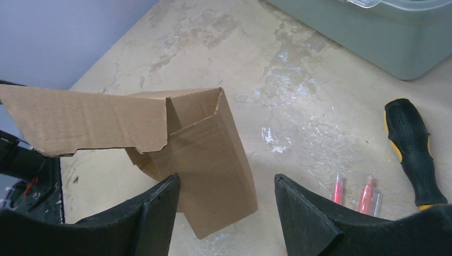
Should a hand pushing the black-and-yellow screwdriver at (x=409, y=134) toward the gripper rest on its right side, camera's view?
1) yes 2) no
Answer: 1
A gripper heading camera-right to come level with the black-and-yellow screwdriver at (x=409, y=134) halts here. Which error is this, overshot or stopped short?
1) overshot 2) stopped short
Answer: 2
